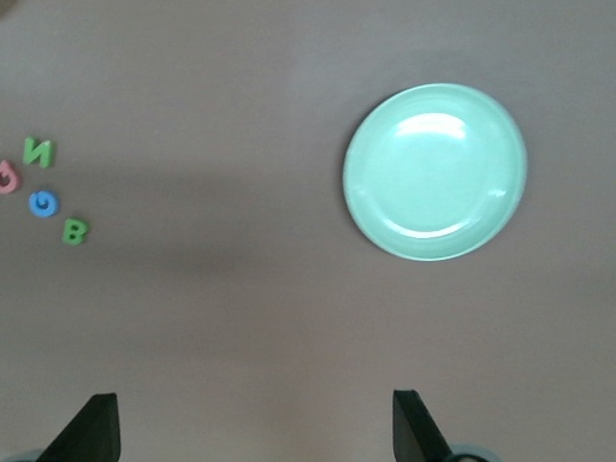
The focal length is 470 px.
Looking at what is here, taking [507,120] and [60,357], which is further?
[60,357]

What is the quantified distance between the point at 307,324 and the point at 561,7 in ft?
1.497

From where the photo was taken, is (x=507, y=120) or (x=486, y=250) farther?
(x=486, y=250)

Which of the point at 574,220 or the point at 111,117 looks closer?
the point at 111,117

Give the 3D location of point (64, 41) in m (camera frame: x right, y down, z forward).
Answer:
(-0.274, -0.213, 0.507)

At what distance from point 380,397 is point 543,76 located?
432 mm

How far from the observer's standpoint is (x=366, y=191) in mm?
546

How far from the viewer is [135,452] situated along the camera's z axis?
0.631 metres

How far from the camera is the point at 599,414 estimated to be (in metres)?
0.620

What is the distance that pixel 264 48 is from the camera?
513 millimetres

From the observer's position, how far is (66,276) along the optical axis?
0.570 metres

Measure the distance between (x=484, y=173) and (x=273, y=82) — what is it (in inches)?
10.33

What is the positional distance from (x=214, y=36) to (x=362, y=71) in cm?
16.8

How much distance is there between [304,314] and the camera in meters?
0.586

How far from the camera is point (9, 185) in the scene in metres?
0.535

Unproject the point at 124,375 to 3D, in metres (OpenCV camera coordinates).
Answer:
(-0.243, 0.192, 0.603)

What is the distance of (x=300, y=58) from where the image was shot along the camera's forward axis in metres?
0.516

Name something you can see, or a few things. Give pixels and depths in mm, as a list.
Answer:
- mint plate (436, 172): 544 mm
